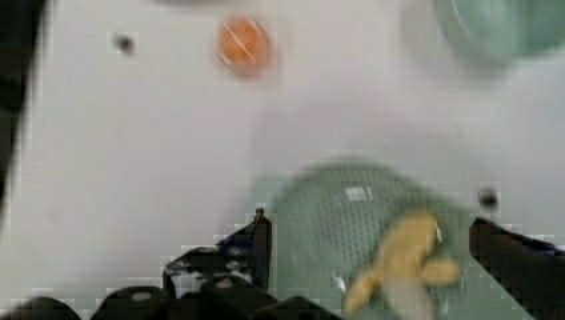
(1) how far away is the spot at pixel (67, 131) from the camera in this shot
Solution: roughly 41.7 centimeters
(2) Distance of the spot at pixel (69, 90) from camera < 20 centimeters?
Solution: no
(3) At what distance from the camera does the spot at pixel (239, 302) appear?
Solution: roughly 9.5 centimeters
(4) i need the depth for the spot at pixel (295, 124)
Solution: roughly 43.4 centimeters
